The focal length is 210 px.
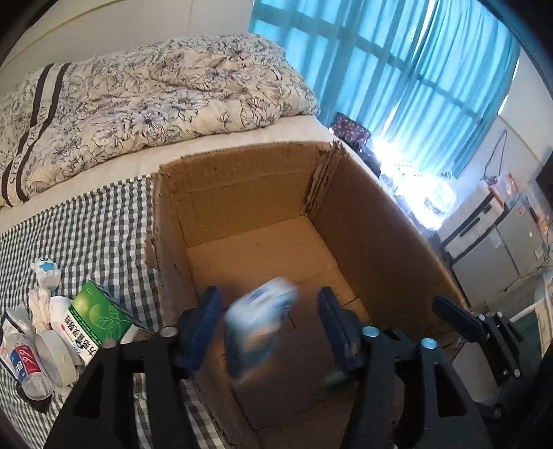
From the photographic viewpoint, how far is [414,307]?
196mm

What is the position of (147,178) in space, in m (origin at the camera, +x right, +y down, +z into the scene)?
(-0.245, -0.120, 0.373)

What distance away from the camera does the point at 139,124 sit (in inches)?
15.23

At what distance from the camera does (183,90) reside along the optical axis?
0.454 meters

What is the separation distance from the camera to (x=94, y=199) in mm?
328

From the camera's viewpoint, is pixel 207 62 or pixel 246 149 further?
pixel 207 62

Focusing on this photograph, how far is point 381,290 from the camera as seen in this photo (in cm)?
24.1

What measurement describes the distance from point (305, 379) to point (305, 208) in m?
0.258

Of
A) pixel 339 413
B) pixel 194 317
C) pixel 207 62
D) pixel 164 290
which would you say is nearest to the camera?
pixel 194 317

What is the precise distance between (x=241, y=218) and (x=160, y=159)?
288 millimetres

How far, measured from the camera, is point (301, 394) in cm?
20.8

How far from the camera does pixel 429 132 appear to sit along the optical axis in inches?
54.82

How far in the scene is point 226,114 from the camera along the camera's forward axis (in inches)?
17.91

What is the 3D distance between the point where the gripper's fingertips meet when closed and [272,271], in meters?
0.166

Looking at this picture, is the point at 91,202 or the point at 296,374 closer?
the point at 296,374

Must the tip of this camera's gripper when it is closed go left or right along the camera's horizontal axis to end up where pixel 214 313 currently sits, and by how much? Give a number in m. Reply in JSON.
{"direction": "left", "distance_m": 0.027}

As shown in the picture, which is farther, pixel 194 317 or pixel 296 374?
pixel 296 374

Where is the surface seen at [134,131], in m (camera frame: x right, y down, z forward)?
(-0.315, -0.248, 0.385)

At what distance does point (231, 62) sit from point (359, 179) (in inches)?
24.13

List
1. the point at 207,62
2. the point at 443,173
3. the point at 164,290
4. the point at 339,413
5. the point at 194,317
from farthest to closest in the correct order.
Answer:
the point at 443,173, the point at 207,62, the point at 339,413, the point at 164,290, the point at 194,317

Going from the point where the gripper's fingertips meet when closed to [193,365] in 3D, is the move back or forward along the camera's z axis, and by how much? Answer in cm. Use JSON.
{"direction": "back", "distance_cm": 6.4}

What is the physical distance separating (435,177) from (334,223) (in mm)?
1985

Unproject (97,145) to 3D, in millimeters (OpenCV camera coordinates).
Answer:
(-409, -219, 354)

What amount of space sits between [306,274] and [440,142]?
2.061 meters

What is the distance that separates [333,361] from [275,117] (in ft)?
1.879

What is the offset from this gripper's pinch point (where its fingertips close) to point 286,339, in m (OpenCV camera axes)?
(0.023, 0.094, 0.116)

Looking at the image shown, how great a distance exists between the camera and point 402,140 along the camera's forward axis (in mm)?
1716
